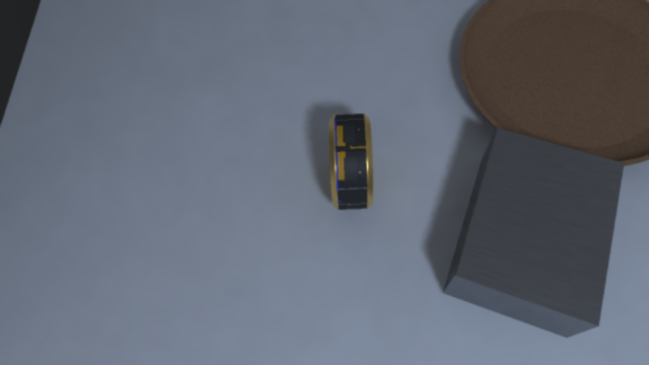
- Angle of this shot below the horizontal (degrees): 64°
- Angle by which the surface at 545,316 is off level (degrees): 90°
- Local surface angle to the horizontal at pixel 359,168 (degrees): 36°
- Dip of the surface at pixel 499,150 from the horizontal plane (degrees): 0°
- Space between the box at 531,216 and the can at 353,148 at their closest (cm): 8.0 centimeters
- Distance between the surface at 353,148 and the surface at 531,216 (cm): 15.1 centimeters
